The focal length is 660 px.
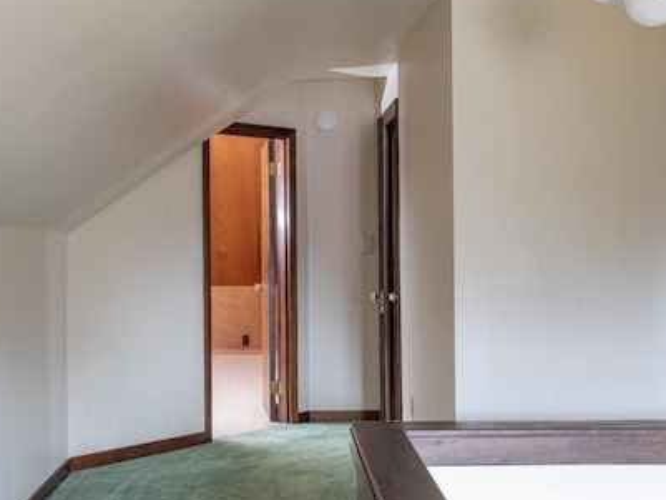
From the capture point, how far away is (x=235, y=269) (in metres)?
7.29

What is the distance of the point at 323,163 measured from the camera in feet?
14.8

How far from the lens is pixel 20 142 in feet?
6.22

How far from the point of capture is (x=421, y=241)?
2.90m

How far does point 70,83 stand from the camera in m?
1.79

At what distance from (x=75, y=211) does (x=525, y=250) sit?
6.71 ft

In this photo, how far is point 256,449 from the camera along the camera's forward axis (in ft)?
12.7

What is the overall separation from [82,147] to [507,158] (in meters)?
1.54

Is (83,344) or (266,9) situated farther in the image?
(83,344)

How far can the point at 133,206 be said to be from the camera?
368cm

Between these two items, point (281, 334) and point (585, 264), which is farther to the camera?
point (281, 334)

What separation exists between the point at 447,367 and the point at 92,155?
62.2 inches

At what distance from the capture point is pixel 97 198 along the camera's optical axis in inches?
122

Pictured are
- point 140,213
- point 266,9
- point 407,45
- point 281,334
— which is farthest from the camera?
point 281,334

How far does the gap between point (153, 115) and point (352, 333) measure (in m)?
2.43

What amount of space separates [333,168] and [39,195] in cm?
237

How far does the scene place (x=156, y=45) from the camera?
1943 mm

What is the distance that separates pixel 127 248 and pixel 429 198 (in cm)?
181

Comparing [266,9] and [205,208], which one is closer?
[266,9]

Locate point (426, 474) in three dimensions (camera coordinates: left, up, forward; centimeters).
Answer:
(-17, -43, 127)

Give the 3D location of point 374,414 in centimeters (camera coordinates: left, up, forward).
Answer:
(-27, -112, 450)

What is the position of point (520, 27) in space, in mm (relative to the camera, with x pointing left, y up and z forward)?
(-669, 801, 2447)

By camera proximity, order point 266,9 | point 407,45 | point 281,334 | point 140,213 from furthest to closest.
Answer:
1. point 281,334
2. point 140,213
3. point 407,45
4. point 266,9
